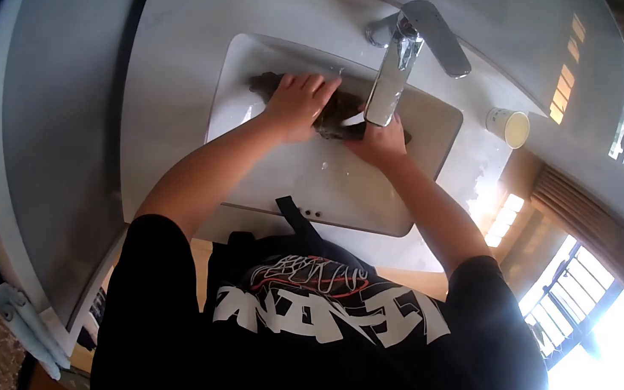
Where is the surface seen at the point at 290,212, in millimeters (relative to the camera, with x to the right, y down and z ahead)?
(-39, 30, 469)

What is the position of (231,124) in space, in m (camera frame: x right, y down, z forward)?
(-0.151, -0.132, 0.461)

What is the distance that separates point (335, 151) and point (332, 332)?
0.438 metres

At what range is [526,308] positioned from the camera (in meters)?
1.524

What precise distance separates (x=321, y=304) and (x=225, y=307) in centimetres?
9.1

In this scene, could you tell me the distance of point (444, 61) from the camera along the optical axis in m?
0.213

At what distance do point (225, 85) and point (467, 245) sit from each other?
0.456m

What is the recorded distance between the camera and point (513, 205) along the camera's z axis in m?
1.547

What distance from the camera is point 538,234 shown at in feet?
5.402

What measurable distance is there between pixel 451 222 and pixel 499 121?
221 mm

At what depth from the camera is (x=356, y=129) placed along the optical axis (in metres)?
0.436

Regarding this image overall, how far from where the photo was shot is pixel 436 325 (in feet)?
0.715

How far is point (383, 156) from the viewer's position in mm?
438

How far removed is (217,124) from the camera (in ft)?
1.399

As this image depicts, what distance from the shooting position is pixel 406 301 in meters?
0.253

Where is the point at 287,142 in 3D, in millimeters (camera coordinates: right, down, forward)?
(-41, -87, 423)

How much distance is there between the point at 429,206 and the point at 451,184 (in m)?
0.167
